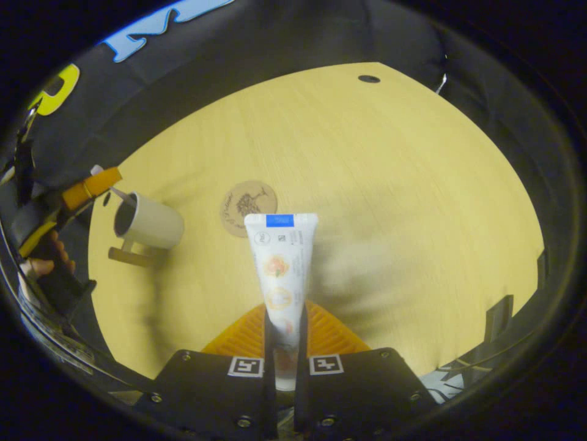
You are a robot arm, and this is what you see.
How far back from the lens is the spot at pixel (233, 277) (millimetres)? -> Approximately 210 mm.
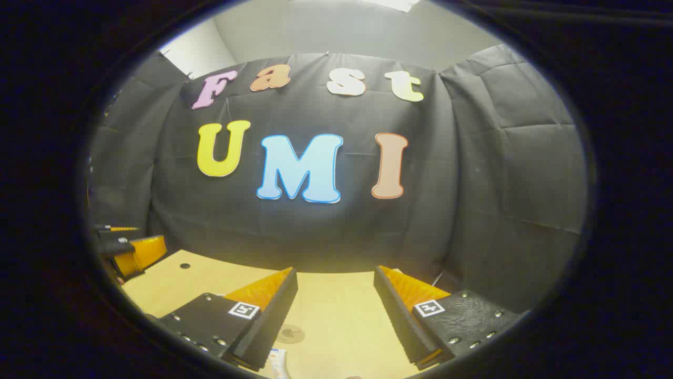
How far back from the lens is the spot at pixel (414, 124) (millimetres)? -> Approximately 804 mm.
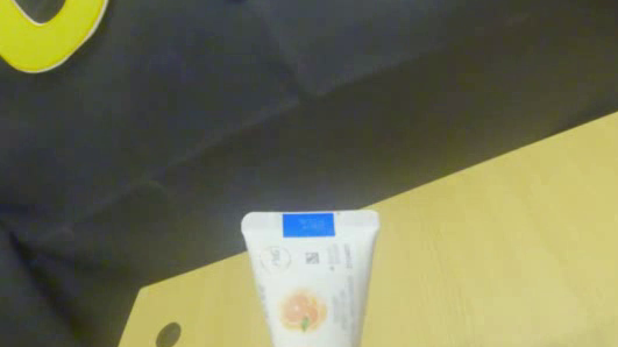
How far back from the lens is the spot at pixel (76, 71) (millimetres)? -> Approximately 432 mm.
